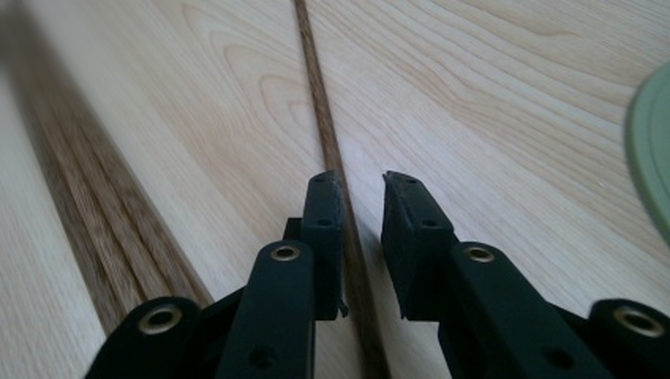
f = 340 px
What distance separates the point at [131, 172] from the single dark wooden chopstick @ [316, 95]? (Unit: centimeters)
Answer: around 8.0 cm
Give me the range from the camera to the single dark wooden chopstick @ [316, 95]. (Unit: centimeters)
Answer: around 14.9 cm
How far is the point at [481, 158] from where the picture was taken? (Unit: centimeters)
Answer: around 13.0 cm
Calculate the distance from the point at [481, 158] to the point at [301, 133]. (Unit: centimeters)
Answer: around 7.0 cm
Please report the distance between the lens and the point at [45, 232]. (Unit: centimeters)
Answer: around 12.0 cm
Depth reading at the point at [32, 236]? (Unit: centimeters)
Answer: around 12.0 cm
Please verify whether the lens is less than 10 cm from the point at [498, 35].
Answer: no
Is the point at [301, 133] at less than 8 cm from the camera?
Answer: no
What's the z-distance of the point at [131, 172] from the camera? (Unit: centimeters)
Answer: around 13.0 cm
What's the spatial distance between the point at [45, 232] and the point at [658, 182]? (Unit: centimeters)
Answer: around 21.4 cm
